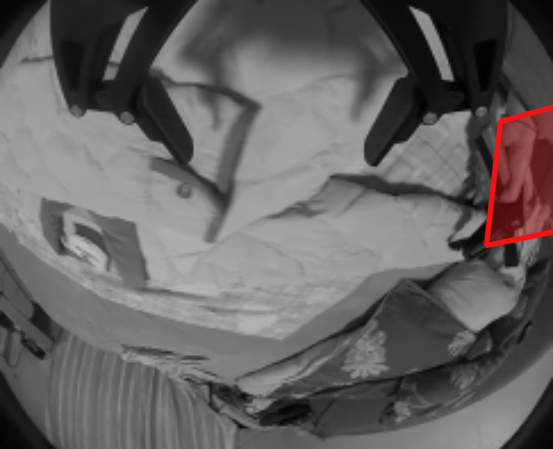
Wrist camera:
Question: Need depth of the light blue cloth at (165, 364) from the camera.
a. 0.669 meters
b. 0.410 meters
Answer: a.

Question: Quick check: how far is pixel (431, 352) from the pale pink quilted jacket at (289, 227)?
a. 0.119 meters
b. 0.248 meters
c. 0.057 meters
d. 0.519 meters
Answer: d.

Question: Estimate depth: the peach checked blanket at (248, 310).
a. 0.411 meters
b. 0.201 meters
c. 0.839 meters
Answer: a.

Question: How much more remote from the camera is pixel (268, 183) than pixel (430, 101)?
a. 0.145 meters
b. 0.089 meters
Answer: a.

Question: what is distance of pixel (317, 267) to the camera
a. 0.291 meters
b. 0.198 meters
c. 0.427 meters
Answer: a.

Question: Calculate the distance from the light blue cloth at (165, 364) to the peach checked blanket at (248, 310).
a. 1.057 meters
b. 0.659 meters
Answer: b.

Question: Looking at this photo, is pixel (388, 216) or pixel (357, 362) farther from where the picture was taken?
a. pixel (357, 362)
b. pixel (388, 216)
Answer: a.

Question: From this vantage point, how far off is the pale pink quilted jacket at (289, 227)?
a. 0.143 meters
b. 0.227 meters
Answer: b.

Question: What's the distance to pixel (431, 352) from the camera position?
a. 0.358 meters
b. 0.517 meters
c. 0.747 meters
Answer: a.

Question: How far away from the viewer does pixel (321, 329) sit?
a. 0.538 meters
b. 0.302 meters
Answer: a.

